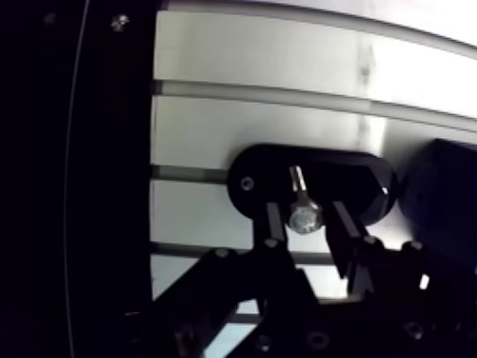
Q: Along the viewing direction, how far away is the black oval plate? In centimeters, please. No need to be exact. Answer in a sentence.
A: The distance from the camera to the black oval plate is 21cm.
